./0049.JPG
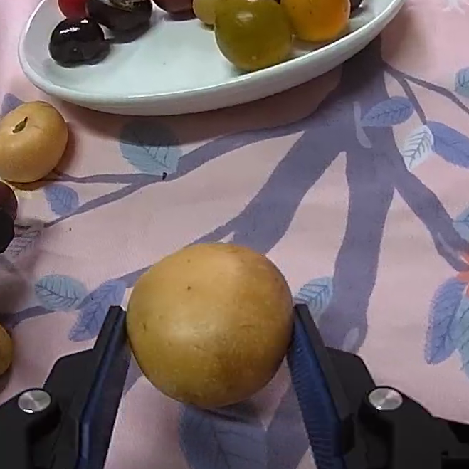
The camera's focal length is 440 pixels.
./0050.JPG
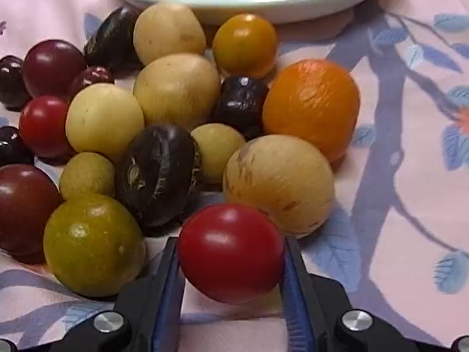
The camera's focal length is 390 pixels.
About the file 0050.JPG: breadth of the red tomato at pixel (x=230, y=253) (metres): 0.030
